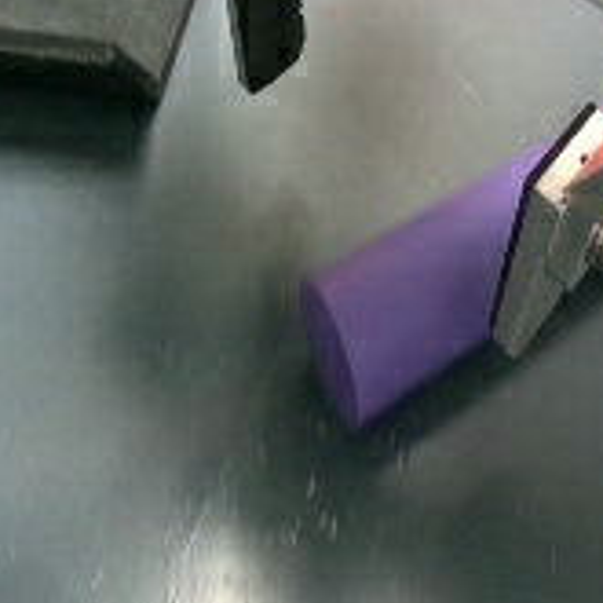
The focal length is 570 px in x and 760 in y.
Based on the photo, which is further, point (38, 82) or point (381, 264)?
point (38, 82)

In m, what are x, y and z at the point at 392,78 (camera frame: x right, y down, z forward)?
(0.037, -0.067, 0.224)

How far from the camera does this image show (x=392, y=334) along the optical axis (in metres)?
0.138

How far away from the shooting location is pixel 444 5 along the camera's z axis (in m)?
0.245

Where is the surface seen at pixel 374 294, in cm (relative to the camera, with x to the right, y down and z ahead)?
(1.8, -0.1, 13.9)

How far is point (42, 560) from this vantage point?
0.146 metres

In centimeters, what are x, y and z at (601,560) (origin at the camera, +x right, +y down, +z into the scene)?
(7.7, 5.0, 14.0)

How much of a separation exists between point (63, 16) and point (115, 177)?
0.066m

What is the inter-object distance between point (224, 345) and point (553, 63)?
0.534ft

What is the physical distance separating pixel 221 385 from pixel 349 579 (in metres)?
0.054

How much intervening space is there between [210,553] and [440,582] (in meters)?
0.057

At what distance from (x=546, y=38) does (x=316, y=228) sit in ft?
0.422

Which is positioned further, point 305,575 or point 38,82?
point 38,82

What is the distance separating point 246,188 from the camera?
7.82 inches

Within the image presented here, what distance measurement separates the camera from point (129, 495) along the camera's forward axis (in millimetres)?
153

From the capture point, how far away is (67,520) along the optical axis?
150 millimetres

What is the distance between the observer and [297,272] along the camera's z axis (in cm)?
18.2

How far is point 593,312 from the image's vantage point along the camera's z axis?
0.173 metres

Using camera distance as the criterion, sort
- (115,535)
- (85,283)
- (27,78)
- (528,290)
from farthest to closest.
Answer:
(27,78), (85,283), (115,535), (528,290)

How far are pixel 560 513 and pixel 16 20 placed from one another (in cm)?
23.4

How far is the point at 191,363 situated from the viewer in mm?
169

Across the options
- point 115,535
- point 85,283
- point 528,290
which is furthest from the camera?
point 85,283
